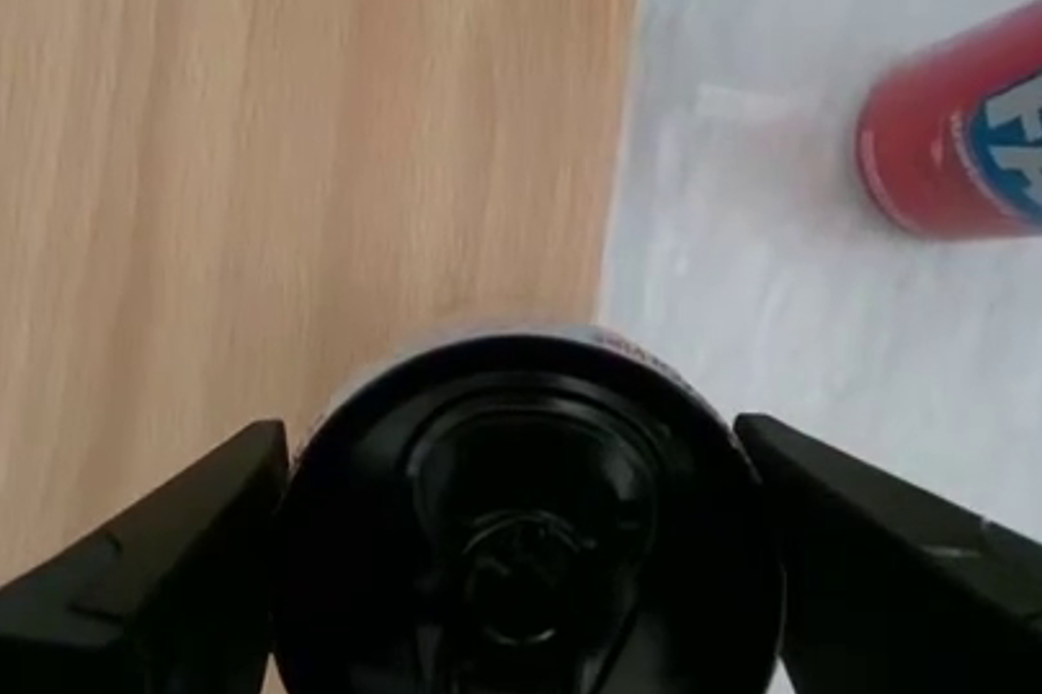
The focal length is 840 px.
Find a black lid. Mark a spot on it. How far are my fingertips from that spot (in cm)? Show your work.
Where the fingertips would meet: pixel (517, 474), depth ≈ 10.9 cm
Black lid: pixel (527, 579), depth ≈ 8.6 cm
Forward = object depth - fingertip depth = 8.6 - 10.9 = -2.3 cm
Right of the fingertips ≈ -0.1 cm
Down from the fingertips ≈ 0.7 cm
Total distance = sqrt(forward^2 + right^2 + down^2) = sqrt((-2.3)^2 + (-0.1)^2 + 0.7^2) = 2.4 cm
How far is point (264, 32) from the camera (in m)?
0.237
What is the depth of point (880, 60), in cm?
29.0
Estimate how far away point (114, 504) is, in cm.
24.5
